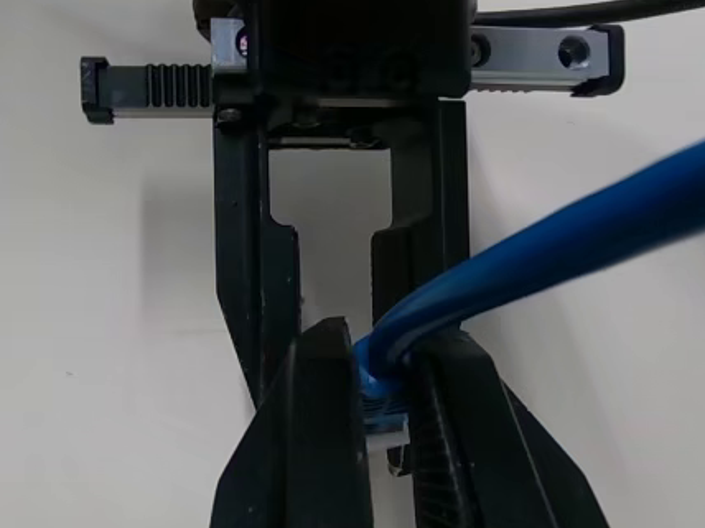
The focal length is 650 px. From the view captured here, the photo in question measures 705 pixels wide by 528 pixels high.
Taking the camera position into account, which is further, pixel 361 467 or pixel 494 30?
pixel 494 30

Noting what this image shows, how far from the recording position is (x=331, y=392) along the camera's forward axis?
0.073m

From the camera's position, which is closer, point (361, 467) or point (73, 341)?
point (361, 467)

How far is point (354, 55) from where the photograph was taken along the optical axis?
4.18 inches

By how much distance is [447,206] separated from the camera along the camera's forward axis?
12.4cm

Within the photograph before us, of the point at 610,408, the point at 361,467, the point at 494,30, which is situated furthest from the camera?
the point at 610,408

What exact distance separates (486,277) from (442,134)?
0.067m

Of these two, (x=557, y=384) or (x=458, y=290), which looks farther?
(x=557, y=384)

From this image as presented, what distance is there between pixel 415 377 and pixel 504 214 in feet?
0.424

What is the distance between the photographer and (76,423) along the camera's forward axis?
0.152m

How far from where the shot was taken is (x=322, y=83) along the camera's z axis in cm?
10.6

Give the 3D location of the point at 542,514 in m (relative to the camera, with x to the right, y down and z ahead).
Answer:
(0.018, 0.024, 0.062)

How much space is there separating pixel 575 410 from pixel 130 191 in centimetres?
13.7

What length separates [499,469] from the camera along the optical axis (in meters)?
0.065

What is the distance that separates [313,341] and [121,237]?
11.4 centimetres

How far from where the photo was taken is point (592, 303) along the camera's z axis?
0.627 feet

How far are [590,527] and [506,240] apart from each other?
29 millimetres

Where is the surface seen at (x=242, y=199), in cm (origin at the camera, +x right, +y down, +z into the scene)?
(-2.0, -1.2, 12.0)

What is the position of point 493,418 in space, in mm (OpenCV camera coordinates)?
(15, 17, 71)

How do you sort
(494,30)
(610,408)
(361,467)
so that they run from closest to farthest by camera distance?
(361,467) < (494,30) < (610,408)

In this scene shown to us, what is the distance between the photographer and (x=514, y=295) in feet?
0.202

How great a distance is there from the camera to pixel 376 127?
0.131m

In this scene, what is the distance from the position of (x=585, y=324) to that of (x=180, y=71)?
12.8 centimetres
